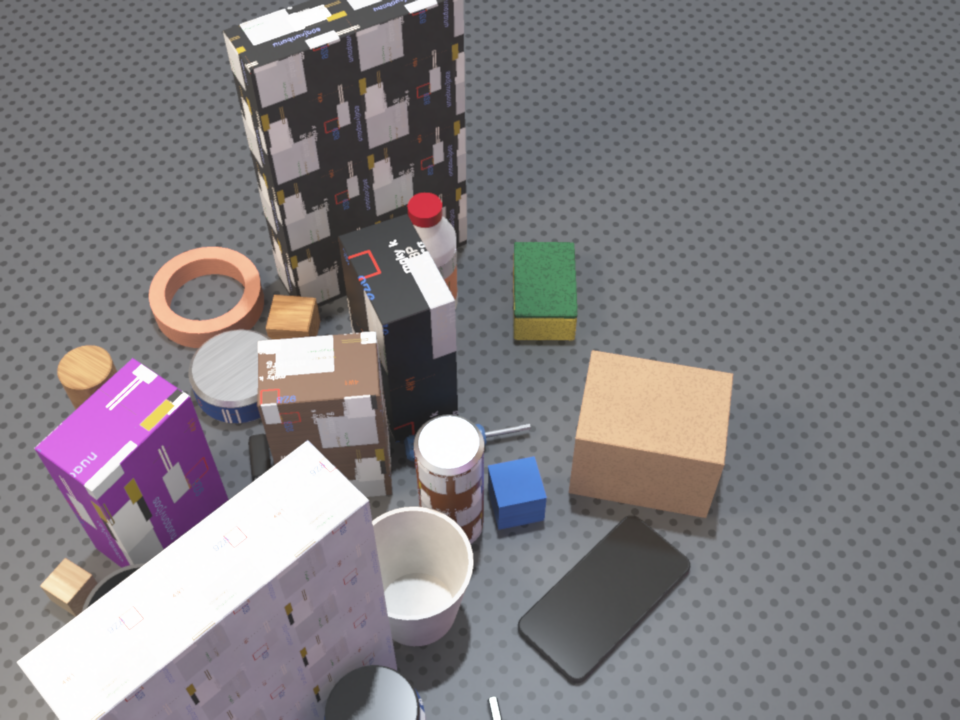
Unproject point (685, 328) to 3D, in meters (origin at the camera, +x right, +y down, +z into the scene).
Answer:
(0.196, -0.030, 1.096)

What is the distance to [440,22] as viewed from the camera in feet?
3.019

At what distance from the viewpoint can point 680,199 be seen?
1192mm

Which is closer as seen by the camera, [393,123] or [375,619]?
[375,619]

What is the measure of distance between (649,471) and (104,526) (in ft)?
1.407

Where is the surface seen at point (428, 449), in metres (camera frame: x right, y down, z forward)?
(-0.039, 0.067, 0.864)

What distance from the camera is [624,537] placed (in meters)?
0.960

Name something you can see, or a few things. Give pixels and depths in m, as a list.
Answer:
- can [228,376]: 1.022 m

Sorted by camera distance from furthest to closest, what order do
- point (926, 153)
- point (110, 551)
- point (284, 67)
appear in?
point (926, 153)
point (110, 551)
point (284, 67)

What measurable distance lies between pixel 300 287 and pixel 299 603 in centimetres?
46.1

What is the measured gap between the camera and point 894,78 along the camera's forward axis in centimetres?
129.8

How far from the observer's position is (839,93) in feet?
4.211

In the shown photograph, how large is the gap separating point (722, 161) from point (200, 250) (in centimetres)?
55.0

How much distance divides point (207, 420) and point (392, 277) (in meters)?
0.250

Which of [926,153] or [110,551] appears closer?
[110,551]

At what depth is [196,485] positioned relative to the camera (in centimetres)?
92.8

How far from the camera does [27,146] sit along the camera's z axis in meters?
1.237

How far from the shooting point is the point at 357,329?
1.005 metres
